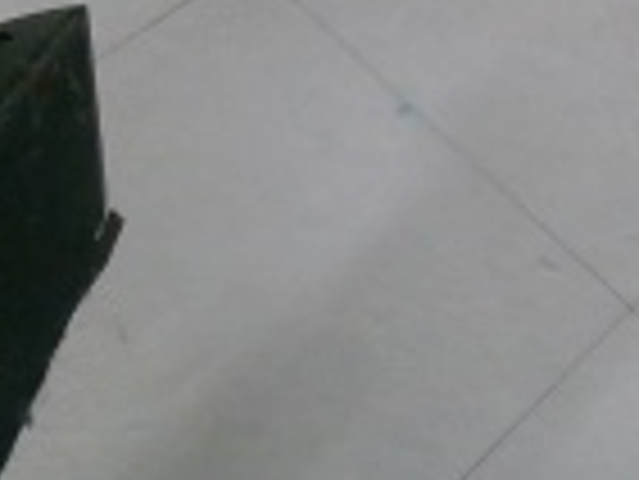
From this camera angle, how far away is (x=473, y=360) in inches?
5.93

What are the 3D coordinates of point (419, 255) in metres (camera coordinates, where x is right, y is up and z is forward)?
(0.016, -0.002, 0.157)

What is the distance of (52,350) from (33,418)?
0.052 m

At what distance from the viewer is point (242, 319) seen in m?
0.153

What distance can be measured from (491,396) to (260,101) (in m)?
0.063

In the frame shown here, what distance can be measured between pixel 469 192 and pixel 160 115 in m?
0.054

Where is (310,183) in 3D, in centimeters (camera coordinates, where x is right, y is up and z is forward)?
(-0.1, 1.0, 16.2)

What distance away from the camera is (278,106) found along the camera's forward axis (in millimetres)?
168

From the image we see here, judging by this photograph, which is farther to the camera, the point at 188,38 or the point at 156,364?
the point at 188,38

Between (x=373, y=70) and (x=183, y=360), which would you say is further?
(x=373, y=70)

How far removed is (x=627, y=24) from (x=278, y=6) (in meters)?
0.064

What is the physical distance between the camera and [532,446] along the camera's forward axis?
0.145 meters

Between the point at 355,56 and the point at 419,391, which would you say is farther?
the point at 355,56

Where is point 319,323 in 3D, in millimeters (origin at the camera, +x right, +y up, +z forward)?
(0, -13, 153)

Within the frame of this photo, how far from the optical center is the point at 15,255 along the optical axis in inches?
3.54

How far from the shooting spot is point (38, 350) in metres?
0.095

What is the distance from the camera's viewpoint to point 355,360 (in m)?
0.150

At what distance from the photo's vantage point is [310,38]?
0.174 m

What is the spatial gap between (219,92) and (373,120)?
0.027m

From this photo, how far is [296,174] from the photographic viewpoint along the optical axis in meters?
0.163

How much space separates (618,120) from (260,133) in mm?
62
